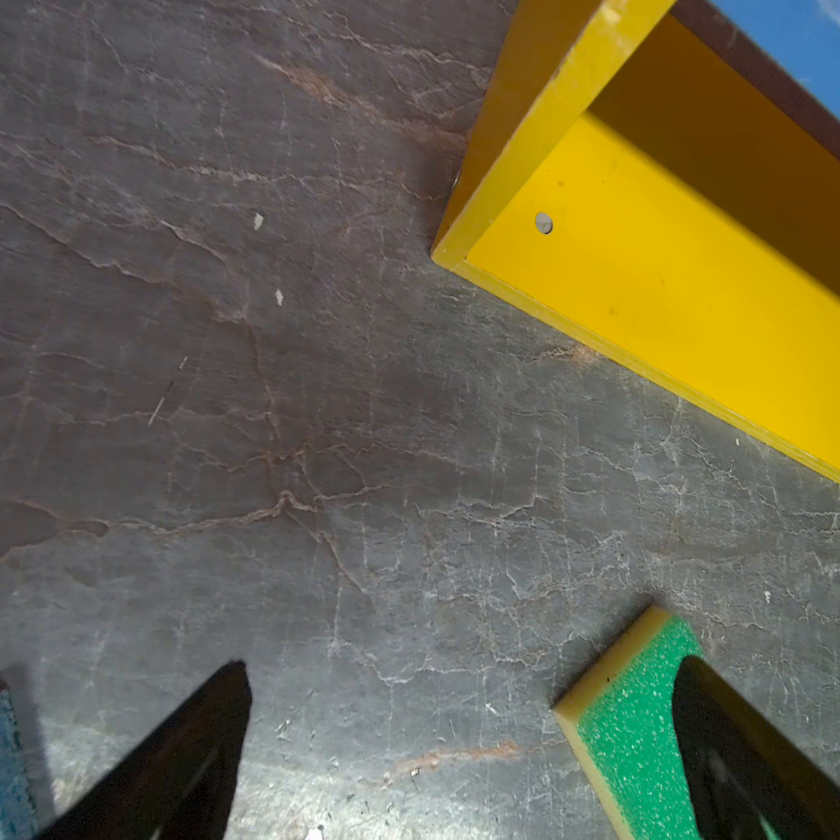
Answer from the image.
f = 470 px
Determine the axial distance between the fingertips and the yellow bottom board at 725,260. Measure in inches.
8.3
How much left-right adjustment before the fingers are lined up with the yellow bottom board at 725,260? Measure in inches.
right 5.8
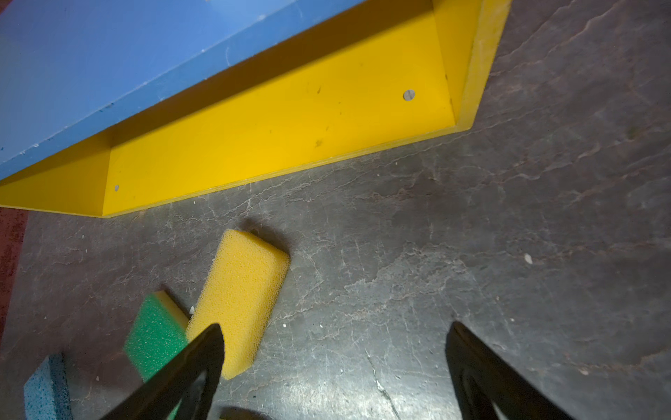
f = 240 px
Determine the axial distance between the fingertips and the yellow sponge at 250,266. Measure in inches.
4.3
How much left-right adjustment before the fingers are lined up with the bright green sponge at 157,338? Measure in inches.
left 7.6
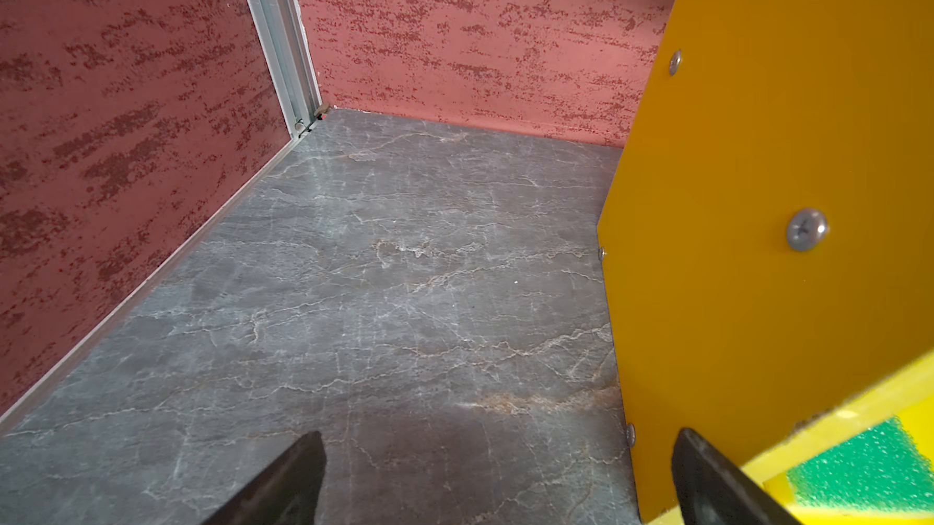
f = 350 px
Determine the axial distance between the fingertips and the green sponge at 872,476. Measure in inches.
1.4
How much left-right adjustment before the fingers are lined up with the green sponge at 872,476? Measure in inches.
right 6.6
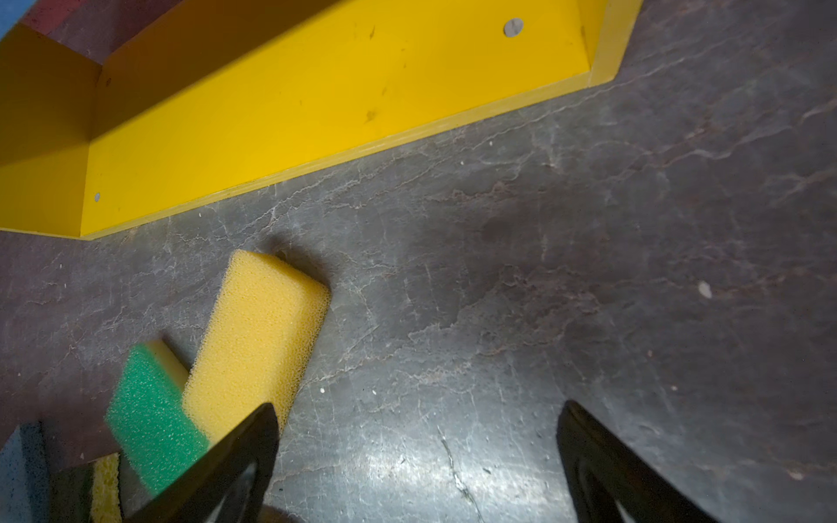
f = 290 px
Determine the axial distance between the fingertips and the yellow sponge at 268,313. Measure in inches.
3.3
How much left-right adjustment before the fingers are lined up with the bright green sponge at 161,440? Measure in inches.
left 7.3
